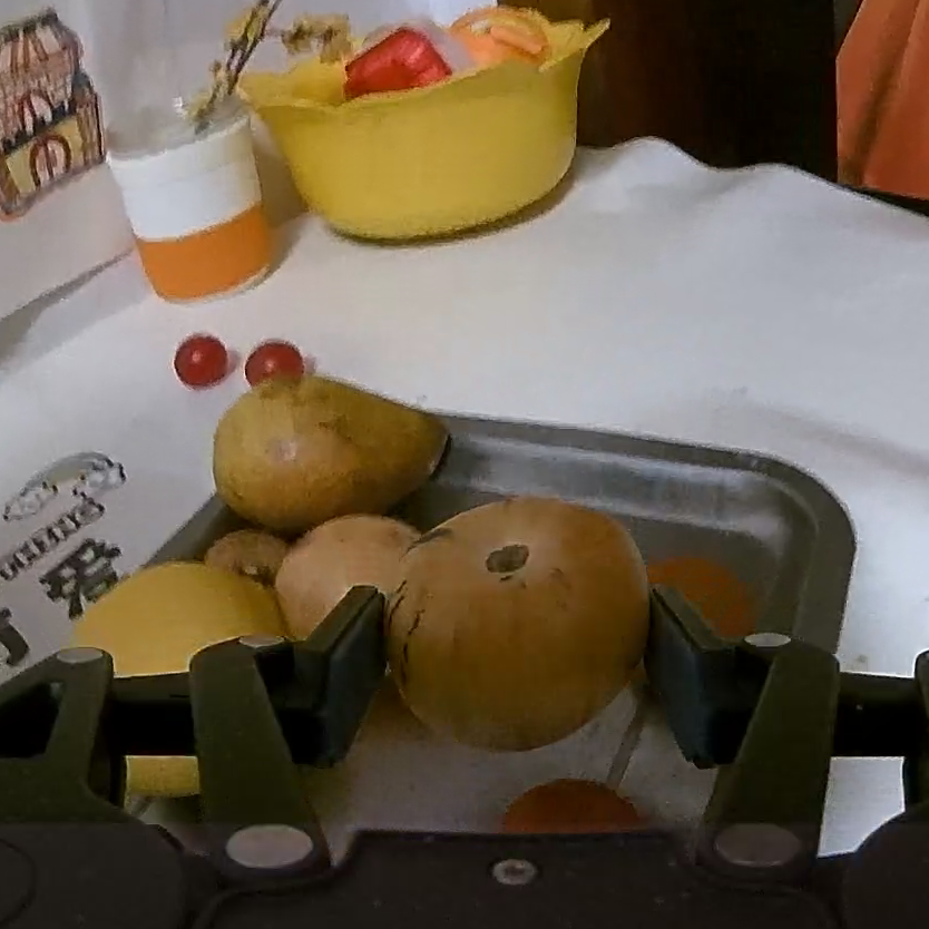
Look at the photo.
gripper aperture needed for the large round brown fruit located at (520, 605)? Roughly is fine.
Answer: about 4 cm
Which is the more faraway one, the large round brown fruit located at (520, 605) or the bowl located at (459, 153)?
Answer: the bowl
